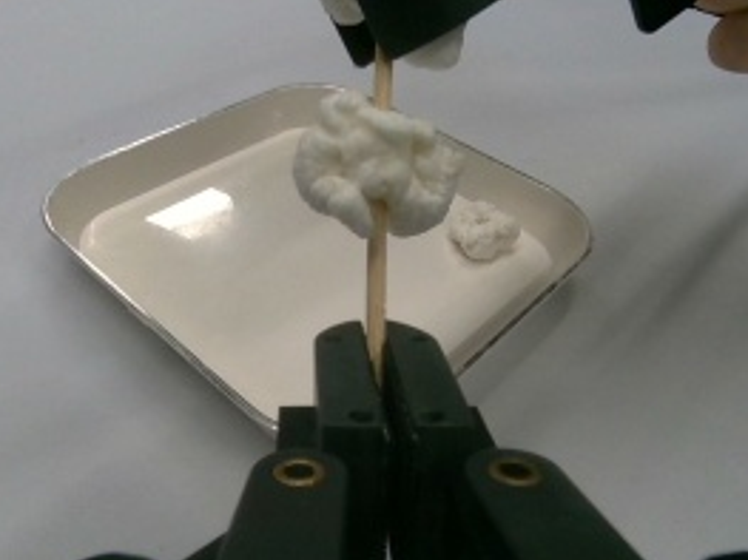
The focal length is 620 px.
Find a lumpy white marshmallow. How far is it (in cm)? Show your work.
Location: (371, 157)
Edges: (347, 226), (402, 117)
Apparent size = √((402 - 347)² + (226 - 117)²) = 122 px
Real size ≈ 2.0 cm
Depth = focal length · real size / apparent size = 620 · 2.0 / 122 = 10.2 cm
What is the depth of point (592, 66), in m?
0.355
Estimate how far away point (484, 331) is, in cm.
19.8
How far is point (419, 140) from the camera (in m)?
0.102
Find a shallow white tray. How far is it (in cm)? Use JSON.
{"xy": [234, 274], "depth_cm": 20.9}
